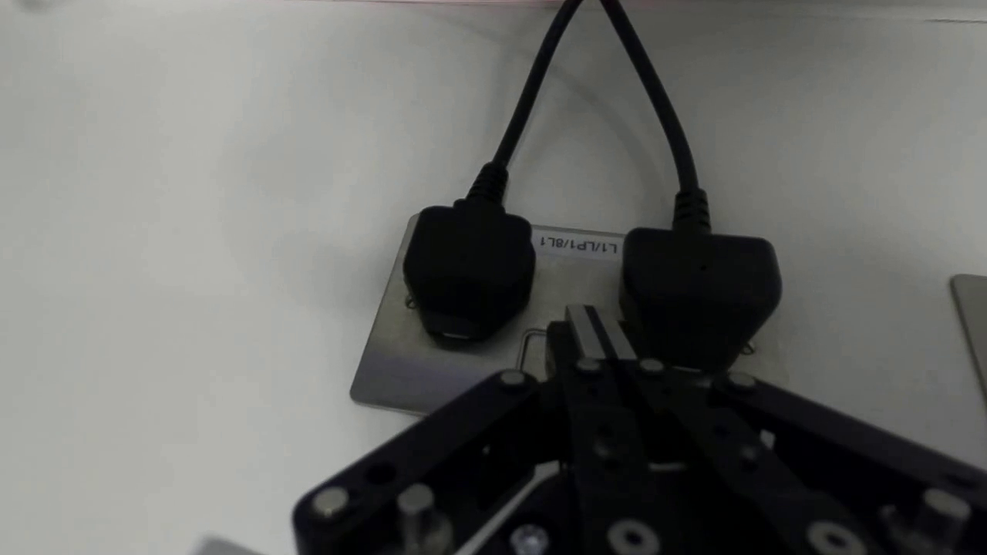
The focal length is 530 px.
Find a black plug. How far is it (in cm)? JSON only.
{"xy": [471, 251], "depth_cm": 18.9}
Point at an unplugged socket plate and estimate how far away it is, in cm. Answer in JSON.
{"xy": [416, 371], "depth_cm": 19.0}
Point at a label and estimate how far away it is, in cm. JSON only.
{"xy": [564, 243], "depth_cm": 21.6}
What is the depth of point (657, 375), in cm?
12.4
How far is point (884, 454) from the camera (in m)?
0.095
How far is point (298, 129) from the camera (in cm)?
26.8
